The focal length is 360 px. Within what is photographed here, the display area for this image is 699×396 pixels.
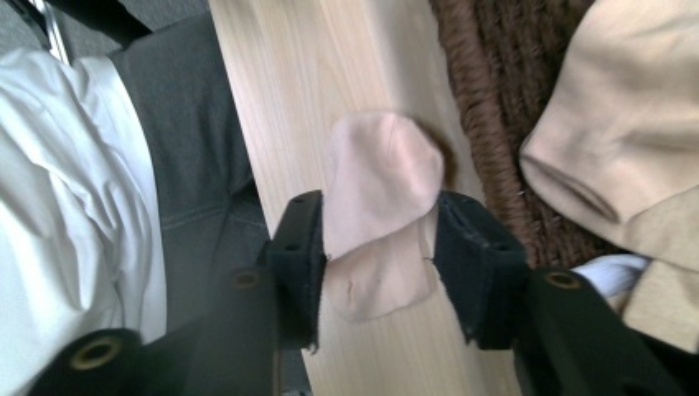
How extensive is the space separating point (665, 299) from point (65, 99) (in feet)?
1.540

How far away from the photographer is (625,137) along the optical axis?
176 mm

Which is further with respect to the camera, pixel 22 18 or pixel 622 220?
pixel 22 18

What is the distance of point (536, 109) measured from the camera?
20.9 centimetres

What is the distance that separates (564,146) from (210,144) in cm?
30.4

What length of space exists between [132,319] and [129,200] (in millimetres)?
124

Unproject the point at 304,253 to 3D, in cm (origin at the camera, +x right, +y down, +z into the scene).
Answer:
(-0.9, 1.2, 7.4)

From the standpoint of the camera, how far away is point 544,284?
0.217 ft

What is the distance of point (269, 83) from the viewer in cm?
25.8

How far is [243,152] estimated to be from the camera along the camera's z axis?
0.375 m

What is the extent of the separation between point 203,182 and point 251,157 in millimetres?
128

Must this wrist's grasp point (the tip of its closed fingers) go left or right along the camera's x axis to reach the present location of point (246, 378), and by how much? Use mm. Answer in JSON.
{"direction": "left", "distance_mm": 23}

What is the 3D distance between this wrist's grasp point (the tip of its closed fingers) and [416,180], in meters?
0.127

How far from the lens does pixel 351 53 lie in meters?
0.241

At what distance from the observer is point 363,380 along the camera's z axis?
25.2cm

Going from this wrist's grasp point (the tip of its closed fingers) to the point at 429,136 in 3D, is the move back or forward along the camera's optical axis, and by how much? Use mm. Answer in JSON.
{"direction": "forward", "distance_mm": 118}

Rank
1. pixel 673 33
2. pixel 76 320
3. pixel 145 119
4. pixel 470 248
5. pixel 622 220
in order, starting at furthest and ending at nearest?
pixel 145 119 > pixel 76 320 > pixel 622 220 > pixel 673 33 > pixel 470 248

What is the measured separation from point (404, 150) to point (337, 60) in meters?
0.078

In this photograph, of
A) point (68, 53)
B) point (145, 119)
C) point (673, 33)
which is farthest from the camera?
point (68, 53)

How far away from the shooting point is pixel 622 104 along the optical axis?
0.571 ft

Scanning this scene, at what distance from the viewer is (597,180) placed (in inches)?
7.34

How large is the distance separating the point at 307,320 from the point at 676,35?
7.78 inches

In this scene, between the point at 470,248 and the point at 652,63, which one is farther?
the point at 652,63

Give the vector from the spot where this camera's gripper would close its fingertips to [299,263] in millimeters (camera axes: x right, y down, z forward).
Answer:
(-19, 7, -38)

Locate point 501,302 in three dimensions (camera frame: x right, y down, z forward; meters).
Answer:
(0.031, 0.021, 0.072)

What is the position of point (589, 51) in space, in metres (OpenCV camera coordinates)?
(0.120, -0.073, 0.177)

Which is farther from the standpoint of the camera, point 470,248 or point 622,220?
point 622,220
